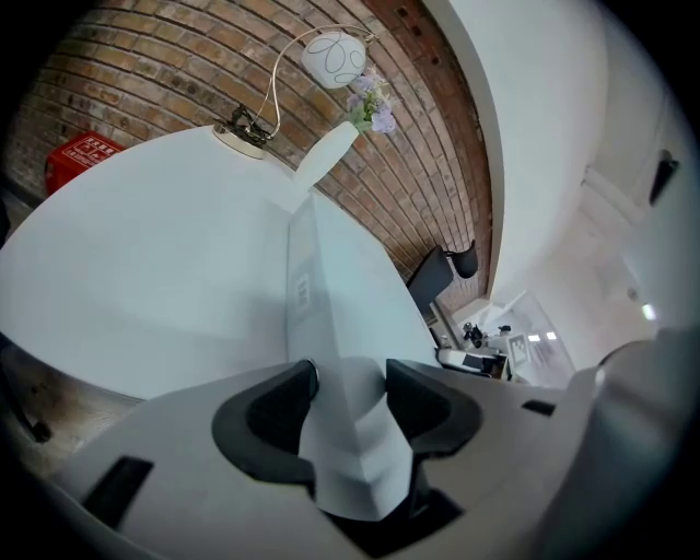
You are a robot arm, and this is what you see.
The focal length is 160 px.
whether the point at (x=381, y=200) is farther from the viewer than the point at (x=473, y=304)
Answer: No
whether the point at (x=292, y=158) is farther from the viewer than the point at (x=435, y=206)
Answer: No
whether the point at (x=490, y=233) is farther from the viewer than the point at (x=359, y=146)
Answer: Yes
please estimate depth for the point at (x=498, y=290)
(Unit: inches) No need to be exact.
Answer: 76
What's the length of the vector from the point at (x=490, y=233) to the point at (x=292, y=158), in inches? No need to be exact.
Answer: 57
